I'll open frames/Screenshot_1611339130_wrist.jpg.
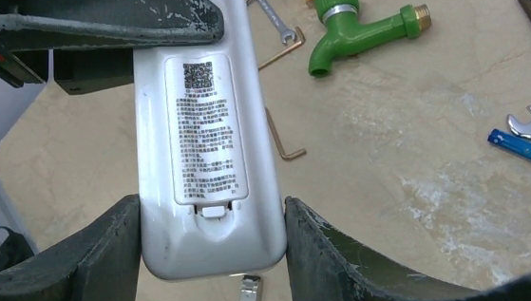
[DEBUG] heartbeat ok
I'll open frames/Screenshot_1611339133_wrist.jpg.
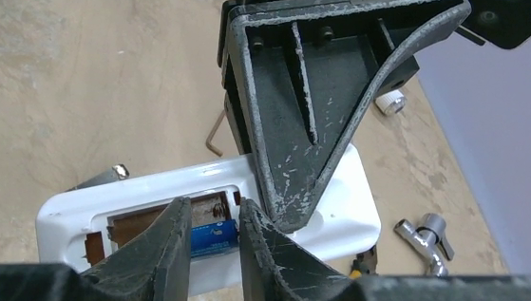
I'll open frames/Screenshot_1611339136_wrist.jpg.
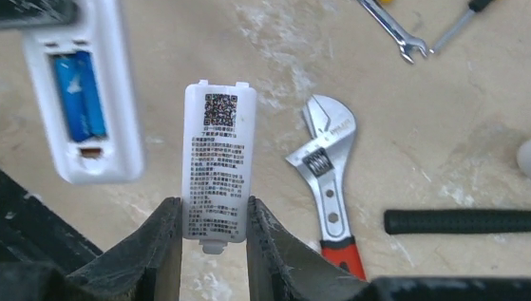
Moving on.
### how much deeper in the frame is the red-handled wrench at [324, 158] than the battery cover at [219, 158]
8.7in

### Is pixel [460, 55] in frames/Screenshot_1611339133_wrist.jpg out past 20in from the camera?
yes

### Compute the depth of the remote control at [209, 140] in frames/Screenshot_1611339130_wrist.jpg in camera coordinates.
5.5in

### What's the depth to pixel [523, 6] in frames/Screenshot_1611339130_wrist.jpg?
13.1in

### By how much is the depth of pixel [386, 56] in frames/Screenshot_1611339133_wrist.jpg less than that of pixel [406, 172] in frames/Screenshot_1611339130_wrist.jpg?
5.8in

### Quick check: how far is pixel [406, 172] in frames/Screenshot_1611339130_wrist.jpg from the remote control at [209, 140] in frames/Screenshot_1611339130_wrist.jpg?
8.6in

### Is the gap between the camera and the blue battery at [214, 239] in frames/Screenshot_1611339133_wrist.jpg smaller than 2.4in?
no

